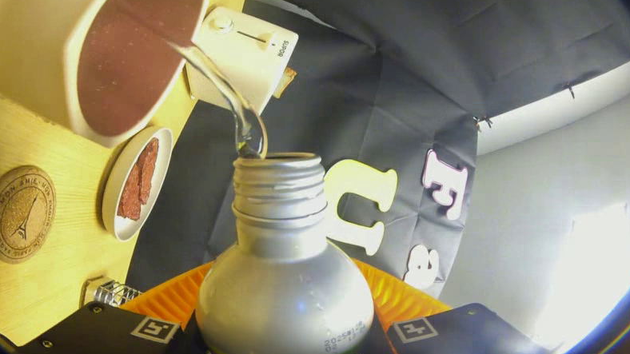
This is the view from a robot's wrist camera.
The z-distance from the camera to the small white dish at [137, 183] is 0.289 meters.
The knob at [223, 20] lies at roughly 0.284 meters from the camera.
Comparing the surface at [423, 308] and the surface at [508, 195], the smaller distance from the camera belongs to the surface at [423, 308].
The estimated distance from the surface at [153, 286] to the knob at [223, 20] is 0.681 meters.
